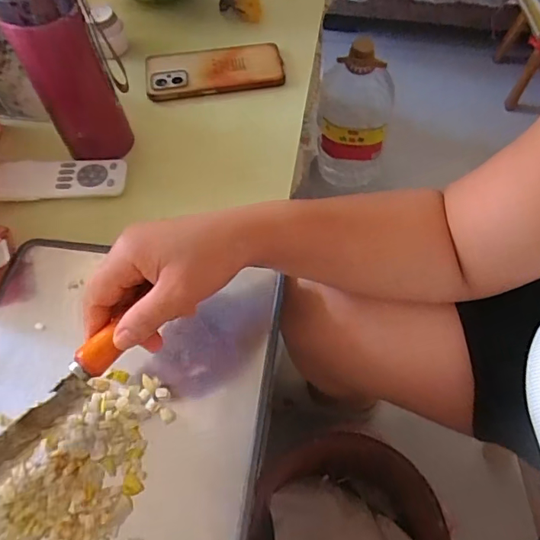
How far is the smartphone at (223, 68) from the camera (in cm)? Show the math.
Edge pixels: (146, 80), (283, 64)
Physical span parallel to the image plane ≈ 16.9 cm
Apparent span = sqrt((283 - 146)^2 + (80 - 64)^2) = 138 px
Focal length ≈ 480 px
Depth = focal length * physical span / apparent span = 480 * 16.9 / 138 = 58.8 cm
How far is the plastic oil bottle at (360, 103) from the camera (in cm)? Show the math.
Edge pixels: (365, 35), (345, 189)
Physical span parallel to the image plane ≈ 32.5 cm
Apparent span = sqrt((365 - 345)^2 + (189 - 35)^2) = 155 px
Depth = focal length * physical span / apparent span = 480 * 32.5 / 155 = 100.6 cm
